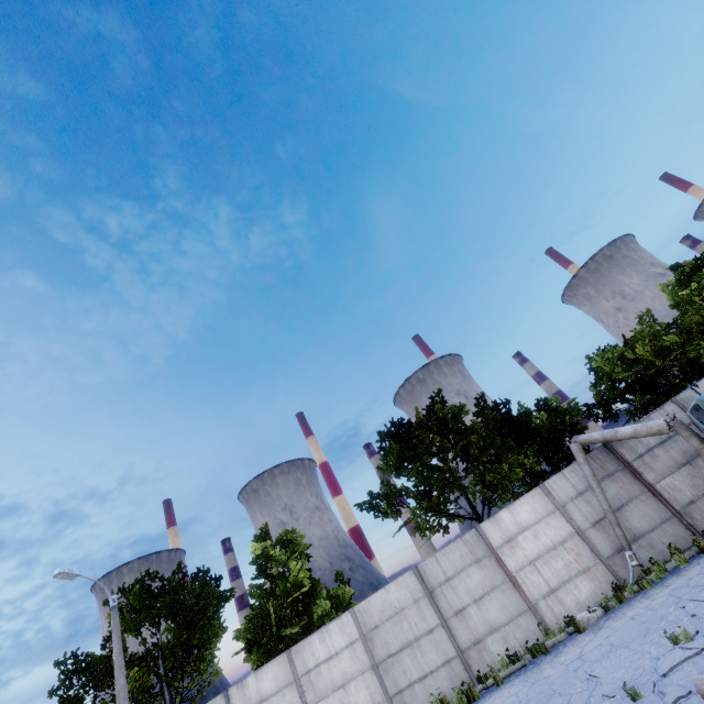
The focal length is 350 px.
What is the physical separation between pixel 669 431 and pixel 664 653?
833 cm

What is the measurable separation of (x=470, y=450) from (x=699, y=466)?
25.1 ft

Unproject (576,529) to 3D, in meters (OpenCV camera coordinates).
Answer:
(8.00, 6.32, 12.52)

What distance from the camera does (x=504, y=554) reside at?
1289 centimetres

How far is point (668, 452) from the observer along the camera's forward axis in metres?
12.6

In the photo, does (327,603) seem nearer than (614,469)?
No

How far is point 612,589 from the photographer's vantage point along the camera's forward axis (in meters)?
10.8

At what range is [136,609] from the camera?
18.8 metres

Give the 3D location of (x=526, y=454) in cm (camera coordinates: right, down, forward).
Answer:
(979, 578, 1977)

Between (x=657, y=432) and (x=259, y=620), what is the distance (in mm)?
17045

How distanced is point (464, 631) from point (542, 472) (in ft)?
32.9

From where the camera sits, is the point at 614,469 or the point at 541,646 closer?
the point at 541,646

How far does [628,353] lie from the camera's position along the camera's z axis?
16.2 metres

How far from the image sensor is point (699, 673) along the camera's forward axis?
6012 millimetres

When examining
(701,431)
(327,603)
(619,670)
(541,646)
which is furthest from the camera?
(327,603)

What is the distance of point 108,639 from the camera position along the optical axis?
20.8 metres

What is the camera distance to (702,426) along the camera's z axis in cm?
1080

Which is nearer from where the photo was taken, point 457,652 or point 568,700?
point 568,700

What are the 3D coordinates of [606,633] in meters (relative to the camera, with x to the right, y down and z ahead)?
(6.87, 7.58, 9.49)

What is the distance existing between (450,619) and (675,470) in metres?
9.51

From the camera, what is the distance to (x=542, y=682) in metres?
9.09

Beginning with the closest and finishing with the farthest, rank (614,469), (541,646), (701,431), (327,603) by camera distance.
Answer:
1. (541,646)
2. (701,431)
3. (614,469)
4. (327,603)

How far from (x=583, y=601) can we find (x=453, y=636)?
449 cm
